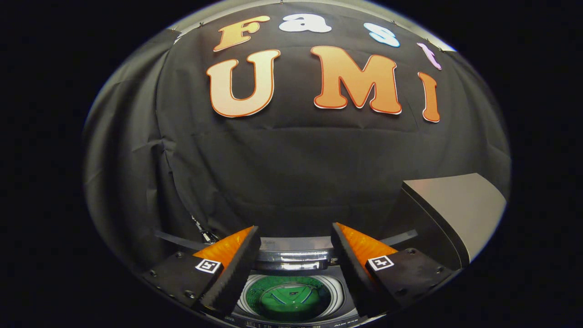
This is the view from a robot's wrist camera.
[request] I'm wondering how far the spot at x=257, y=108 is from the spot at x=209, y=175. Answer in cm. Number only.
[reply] 42.1
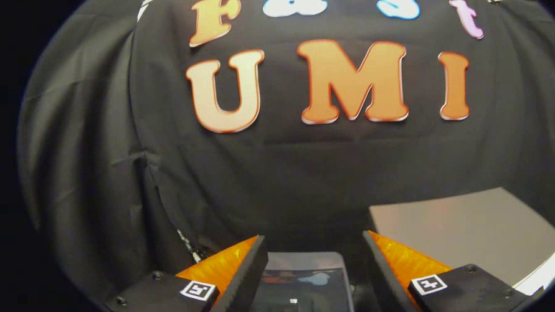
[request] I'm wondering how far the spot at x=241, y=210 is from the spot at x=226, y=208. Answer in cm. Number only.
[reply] 7.4
